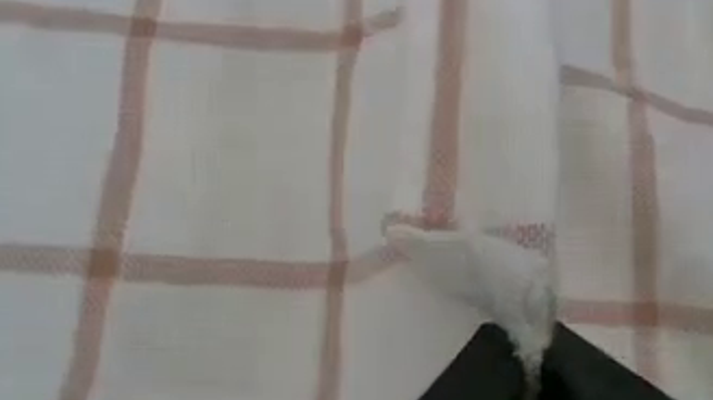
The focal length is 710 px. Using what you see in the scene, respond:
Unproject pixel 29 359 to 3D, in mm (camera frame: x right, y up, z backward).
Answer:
(-73, -36, -166)

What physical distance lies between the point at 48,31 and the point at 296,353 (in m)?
0.105

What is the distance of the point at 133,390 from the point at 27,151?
65mm

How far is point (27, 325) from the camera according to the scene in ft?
0.552

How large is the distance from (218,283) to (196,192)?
24mm

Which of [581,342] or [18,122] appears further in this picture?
[18,122]

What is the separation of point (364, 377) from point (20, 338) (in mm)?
78

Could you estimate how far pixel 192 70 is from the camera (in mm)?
192

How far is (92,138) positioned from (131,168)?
13 mm

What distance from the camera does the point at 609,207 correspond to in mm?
182

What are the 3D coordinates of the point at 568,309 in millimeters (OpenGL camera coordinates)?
(54, -28, -175)

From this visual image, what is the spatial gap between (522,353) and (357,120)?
108mm

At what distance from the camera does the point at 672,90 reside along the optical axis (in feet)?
0.640

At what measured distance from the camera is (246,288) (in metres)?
0.174

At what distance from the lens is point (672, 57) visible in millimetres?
199

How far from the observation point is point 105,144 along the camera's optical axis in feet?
0.601

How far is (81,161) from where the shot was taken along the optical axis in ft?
0.596

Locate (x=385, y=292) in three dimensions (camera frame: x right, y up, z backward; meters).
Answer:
(0.008, -0.023, -0.173)

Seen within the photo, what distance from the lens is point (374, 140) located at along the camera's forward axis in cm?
18.6

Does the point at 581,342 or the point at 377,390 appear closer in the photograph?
the point at 581,342
